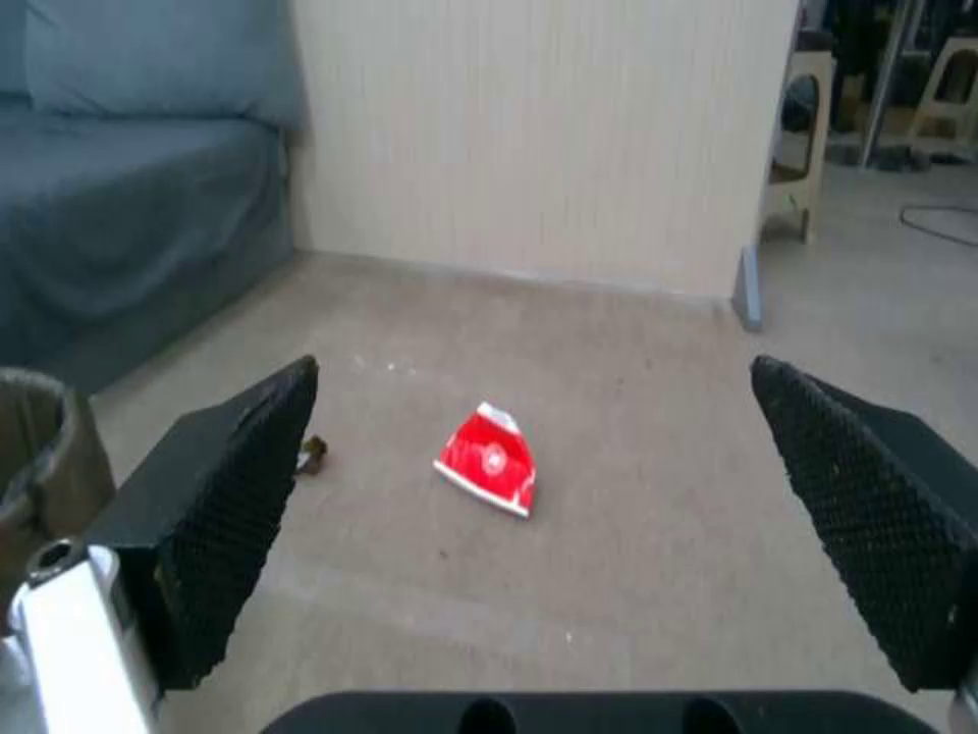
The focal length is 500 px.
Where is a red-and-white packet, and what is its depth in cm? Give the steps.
Location: (487, 460)
Edge pixels: (454, 433), (534, 479)
Size in pixels = √((534 − 454)² + (479 − 433)²) = 92 px
Actual size ≈ 13.9 cm
Distance = focal length × actual size ÷ size in pixels = 500 × 13.9 ÷ 92 = 75.5 cm
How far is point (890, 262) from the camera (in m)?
1.488
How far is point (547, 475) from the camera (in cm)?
75.6
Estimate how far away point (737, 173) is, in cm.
112.8
